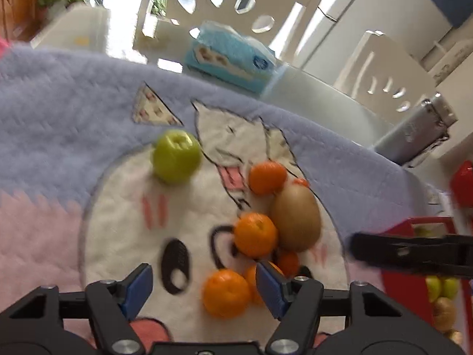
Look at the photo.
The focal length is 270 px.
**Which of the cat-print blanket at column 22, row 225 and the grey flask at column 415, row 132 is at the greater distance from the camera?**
The grey flask, I'd say.

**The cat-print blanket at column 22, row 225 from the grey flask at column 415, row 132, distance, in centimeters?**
About 58.7cm.

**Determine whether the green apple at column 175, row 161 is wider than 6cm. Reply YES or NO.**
NO

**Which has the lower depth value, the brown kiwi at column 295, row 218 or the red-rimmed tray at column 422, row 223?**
It's the brown kiwi.

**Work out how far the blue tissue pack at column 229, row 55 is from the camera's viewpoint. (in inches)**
The depth is 13.7in.

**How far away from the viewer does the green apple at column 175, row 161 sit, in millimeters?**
That's 222mm.

